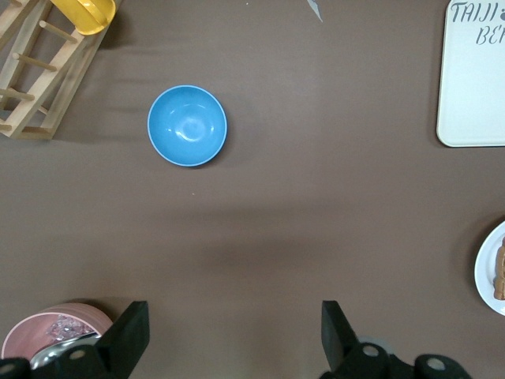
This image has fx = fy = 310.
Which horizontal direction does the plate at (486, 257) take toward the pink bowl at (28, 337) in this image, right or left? left
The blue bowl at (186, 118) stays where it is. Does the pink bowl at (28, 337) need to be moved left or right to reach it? right
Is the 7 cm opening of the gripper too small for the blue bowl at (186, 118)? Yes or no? Yes
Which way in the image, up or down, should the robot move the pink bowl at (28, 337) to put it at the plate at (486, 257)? up
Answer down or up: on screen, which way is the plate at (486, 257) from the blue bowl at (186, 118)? down
